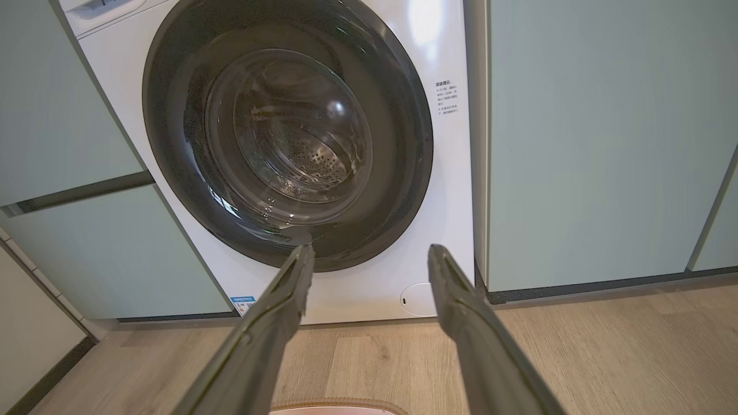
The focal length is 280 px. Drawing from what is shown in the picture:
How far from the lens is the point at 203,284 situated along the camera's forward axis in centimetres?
72.7

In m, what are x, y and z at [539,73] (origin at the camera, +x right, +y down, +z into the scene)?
(0.263, -0.201, 0.427)

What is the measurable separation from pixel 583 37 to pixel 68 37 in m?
0.82

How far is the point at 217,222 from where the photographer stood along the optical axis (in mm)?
568

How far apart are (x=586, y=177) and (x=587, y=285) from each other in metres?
0.28

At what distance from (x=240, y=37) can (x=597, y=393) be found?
0.85 meters

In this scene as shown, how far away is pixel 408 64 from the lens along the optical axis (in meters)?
0.40

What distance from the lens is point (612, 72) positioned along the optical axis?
41.9 centimetres

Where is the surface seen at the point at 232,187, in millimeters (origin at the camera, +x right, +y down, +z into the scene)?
(-268, -35, 563)

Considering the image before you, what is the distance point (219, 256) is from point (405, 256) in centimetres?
42.2

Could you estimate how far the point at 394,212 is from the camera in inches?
19.85

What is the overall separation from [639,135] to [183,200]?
2.672ft

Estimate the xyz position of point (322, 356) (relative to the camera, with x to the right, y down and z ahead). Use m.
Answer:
(-0.107, 0.363, 0.681)

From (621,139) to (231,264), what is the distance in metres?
0.81

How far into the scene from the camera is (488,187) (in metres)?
0.52

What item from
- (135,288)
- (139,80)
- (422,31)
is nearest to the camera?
(422,31)

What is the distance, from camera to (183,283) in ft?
2.41

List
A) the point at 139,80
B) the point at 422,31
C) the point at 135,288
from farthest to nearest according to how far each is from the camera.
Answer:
the point at 135,288 > the point at 139,80 > the point at 422,31

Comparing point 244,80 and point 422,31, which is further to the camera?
point 244,80

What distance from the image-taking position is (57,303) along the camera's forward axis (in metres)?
0.87

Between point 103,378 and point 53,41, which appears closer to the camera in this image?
point 53,41

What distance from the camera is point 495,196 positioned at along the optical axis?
526 mm

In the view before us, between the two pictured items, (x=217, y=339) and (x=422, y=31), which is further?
(x=217, y=339)
